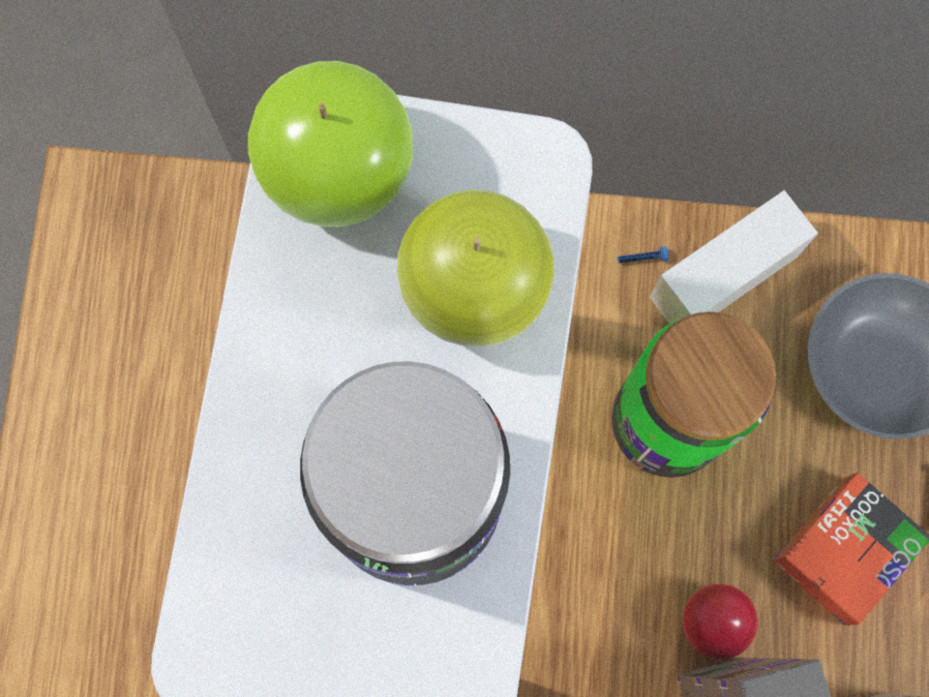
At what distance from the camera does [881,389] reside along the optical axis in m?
0.848

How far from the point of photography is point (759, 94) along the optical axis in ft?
4.107

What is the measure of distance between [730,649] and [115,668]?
356 mm

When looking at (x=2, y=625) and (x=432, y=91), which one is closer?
(x=2, y=625)

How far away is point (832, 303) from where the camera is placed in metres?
0.839

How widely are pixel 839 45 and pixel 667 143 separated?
10.68 inches

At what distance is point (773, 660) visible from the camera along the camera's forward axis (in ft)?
2.344

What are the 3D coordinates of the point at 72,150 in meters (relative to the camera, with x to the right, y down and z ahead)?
(-0.249, -0.126, 0.881)

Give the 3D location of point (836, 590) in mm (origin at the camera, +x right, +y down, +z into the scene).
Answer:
(213, 139, 795)

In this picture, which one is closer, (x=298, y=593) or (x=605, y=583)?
(x=298, y=593)

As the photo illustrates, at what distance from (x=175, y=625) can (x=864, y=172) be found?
41.38 inches

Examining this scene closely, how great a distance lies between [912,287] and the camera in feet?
2.765

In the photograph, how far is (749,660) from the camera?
0.767 m

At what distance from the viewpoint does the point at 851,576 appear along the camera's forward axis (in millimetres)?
797

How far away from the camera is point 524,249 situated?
0.534 m

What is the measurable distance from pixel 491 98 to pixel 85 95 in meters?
0.688

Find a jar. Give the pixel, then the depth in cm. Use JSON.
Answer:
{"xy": [693, 394], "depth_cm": 69.7}

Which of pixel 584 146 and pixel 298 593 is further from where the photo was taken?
pixel 584 146
